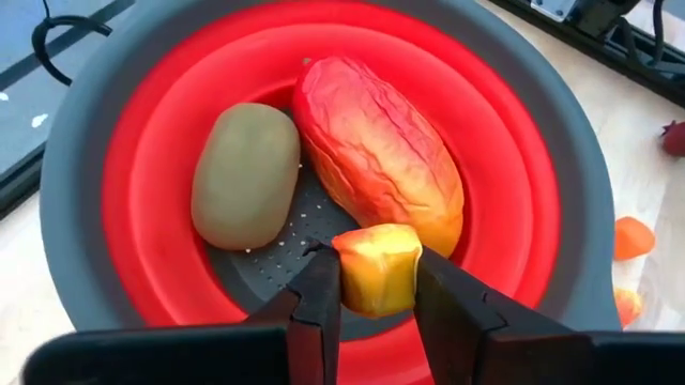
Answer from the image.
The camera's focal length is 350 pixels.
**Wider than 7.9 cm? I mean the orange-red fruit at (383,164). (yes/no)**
no

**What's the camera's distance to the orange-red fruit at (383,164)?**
That's 15.2 cm.

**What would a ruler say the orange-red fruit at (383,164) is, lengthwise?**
It comes to about 10.6 cm.

